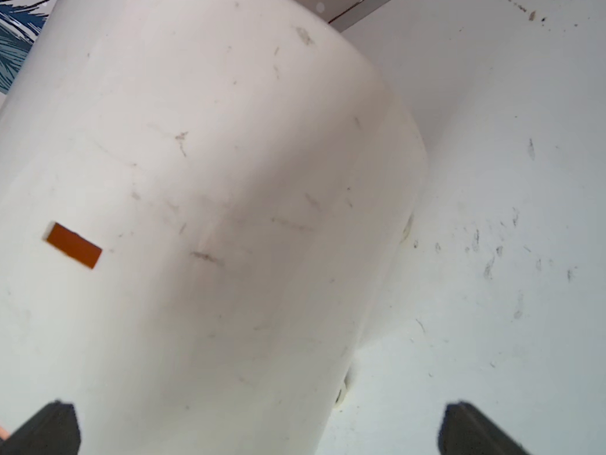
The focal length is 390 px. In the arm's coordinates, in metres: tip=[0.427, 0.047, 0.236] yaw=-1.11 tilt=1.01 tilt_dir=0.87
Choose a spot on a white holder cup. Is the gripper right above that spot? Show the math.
White holder cup: at (204, 145)
Going straight down, the gripper lands at: (429, 402)
Error right in the image ≈ -0.023 m
Error up in the image ≈ 0.080 m
Image right, in the arm's axes = (cos(yaw), sin(yaw)) = (cos(-1.11), sin(-1.11)) = (0.445, -0.896)
Image up, in the arm's axes = (-sin(yaw), cos(yaw)) = (0.896, 0.445)
Move = error right × image right + error up × image up = -0.023 × (0.445, -0.896) + 0.080 × (0.896, 0.445) = (0.061, 0.056) m
Target = tip + move = (0.427, 0.047) + (0.061, 0.056) = (0.488, 0.103) m
Length of the move = √(0.061² + 0.056²) = 0.083 m
Lined up (within 0.02 m)? 0.083 ≥ 0.02, so no
